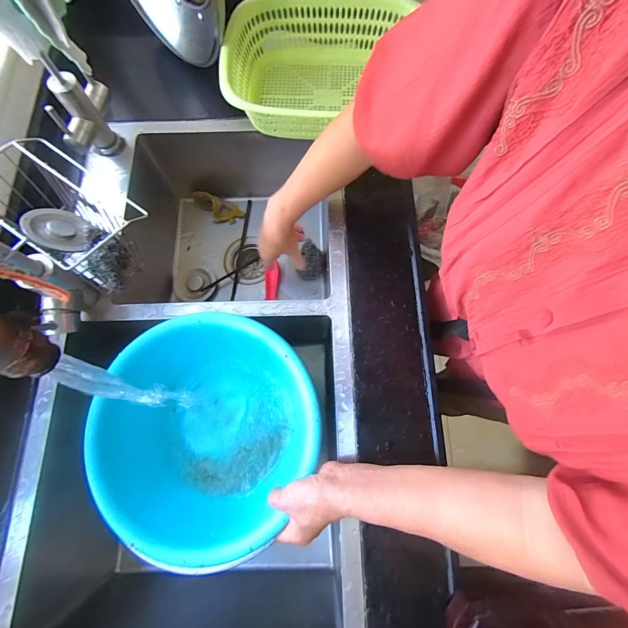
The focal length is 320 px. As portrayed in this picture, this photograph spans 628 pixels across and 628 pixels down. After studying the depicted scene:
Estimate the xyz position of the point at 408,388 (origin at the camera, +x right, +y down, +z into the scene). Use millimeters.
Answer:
(126, 100, 427)

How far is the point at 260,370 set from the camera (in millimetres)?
506

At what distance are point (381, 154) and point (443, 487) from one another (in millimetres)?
337

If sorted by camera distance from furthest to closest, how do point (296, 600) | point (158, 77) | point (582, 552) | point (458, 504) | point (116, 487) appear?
point (158, 77) → point (296, 600) → point (116, 487) → point (458, 504) → point (582, 552)

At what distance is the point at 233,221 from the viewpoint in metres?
0.70

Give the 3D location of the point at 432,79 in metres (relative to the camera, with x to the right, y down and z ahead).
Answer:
(0.091, -0.181, 0.246)

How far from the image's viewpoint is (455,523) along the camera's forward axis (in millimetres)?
293

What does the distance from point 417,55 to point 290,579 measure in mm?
709

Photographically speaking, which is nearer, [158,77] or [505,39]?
[505,39]

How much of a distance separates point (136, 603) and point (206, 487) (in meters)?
0.19

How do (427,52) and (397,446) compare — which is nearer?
(427,52)

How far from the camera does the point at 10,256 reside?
341mm

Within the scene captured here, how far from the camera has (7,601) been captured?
37.0 centimetres

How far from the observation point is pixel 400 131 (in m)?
0.28

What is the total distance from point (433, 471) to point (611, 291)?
0.774ft

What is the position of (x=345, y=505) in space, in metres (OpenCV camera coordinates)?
(0.032, 0.197, 0.328)

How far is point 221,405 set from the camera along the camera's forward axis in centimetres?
51.2

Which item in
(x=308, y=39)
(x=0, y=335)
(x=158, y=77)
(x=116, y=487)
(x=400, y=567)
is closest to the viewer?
(x=0, y=335)

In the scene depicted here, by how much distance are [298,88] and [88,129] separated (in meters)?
0.34

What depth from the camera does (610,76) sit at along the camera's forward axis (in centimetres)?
15.8

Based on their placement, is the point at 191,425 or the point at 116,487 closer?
the point at 116,487

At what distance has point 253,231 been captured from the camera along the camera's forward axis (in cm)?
69.6

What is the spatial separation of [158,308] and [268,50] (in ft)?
1.60
